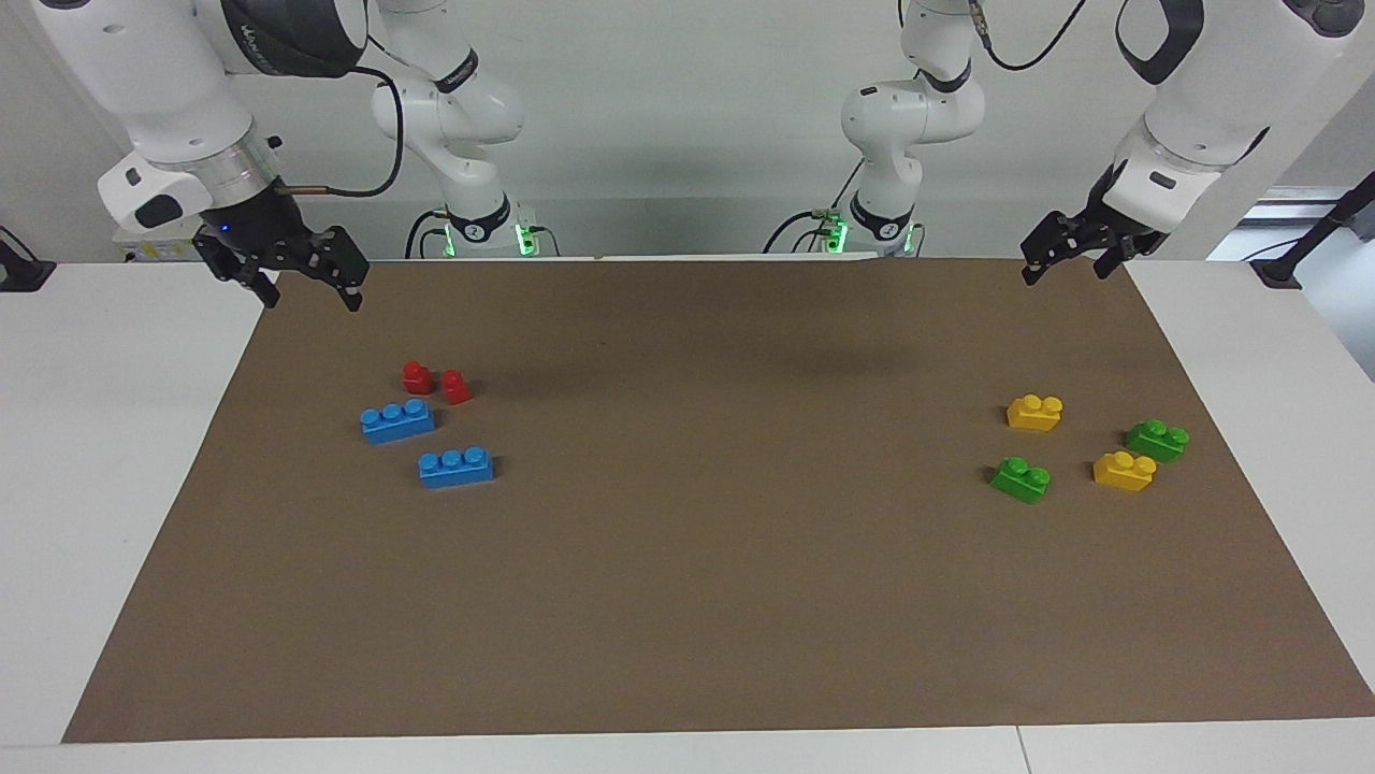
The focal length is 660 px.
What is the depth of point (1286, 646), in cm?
86.1
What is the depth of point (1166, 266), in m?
1.262
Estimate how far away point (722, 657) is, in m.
0.836
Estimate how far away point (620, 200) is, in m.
1.908
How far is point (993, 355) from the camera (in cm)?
111.9
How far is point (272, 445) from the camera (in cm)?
99.4
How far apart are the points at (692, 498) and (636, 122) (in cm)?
113.0
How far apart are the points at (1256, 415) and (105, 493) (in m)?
1.763
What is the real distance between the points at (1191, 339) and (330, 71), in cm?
134.8
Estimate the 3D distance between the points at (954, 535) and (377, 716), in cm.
78.1
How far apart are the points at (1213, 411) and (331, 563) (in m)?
1.364
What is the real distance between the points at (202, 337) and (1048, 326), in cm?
145.8
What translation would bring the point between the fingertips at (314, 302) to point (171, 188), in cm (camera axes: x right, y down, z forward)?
-0.2, -6.5, -19.5
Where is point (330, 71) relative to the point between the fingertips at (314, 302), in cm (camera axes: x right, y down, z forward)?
10.8, -17.1, -16.6
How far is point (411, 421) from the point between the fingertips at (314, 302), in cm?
31.1
